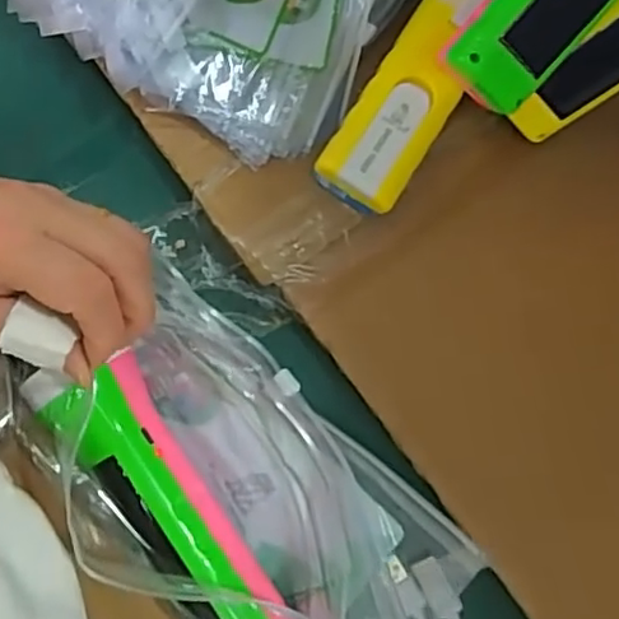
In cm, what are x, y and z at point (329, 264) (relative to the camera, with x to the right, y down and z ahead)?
(0.9, -2.4, 38.3)

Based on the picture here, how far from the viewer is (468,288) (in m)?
0.406

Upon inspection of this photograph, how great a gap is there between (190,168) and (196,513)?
6.58 inches

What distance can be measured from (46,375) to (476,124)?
0.254 m

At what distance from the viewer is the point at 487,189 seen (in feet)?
1.339

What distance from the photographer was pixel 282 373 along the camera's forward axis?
1.125ft

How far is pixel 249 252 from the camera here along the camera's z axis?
37.3 cm

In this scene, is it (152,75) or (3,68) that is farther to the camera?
(3,68)

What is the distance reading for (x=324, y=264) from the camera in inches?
15.07

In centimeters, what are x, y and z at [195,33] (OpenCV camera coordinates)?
(-5.5, -13.4, 34.3)

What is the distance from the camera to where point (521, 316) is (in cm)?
41.4

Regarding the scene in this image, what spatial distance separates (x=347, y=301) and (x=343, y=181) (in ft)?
0.209

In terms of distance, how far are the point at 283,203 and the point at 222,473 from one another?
0.138 metres

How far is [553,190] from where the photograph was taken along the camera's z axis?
41.7 cm

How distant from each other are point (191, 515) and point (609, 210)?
271mm

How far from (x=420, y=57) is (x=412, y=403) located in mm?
170

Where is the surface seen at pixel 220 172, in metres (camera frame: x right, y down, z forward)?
(-0.046, -0.071, 0.374)

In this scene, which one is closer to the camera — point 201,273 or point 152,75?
point 152,75

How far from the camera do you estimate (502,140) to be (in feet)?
1.340

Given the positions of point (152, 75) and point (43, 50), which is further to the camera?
point (43, 50)

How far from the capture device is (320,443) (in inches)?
13.50
